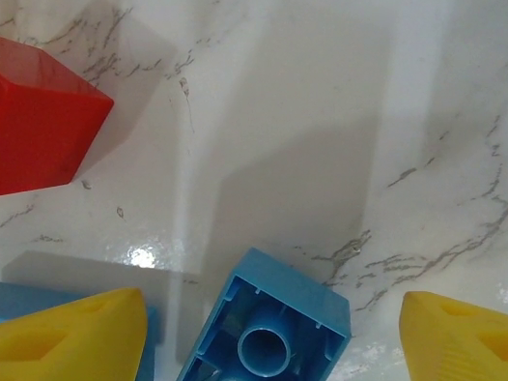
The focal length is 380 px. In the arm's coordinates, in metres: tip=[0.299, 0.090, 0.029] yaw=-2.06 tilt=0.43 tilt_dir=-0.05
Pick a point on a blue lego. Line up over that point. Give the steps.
Blue lego: pixel (267, 329)
Spot straight below the gripper: (273, 310)
Gap right in the image ≈ -0.001 m
Gap up in the image ≈ -0.003 m
Image right, in the arm's axes = (cos(yaw), sin(yaw)) = (cos(-2.06), sin(-2.06)) = (-0.470, -0.883)
Image up, in the arm's axes = (-sin(yaw), cos(yaw)) = (0.883, -0.470)
Move = gap right * image right + gap up * image up = -0.001 * (-0.470, -0.883) + (-0.003) * (0.883, -0.470) = (-0.002, 0.002) m
Goal = tip + move = (0.299, 0.090) + (-0.002, 0.002) = (0.297, 0.092) m
Distance to move = sqrt((-0.002)^2 + 0.002^2) = 0.003 m
Lined up before moving (within 0.02 m)? 0.003 < 0.02, so yes
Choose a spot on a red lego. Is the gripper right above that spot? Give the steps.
Red lego: pixel (21, 126)
Spot straight below the gripper: (273, 310)
Gap right in the image ≈ -0.057 m
Gap up in the image ≈ 0.046 m
Image right, in the arm's axes = (cos(yaw), sin(yaw)) = (cos(-2.06), sin(-2.06)) = (-0.470, -0.883)
Image up, in the arm's axes = (-sin(yaw), cos(yaw)) = (0.883, -0.470)
Move = gap right * image right + gap up * image up = -0.057 * (-0.470, -0.883) + 0.046 * (0.883, -0.470) = (0.067, 0.029) m
Goal = tip + move = (0.299, 0.090) + (0.067, 0.029) = (0.366, 0.119) m
Distance to move = sqrt(0.067^2 + 0.029^2) = 0.073 m
Lined up (within 0.02 m)? 0.073 >= 0.02, so no
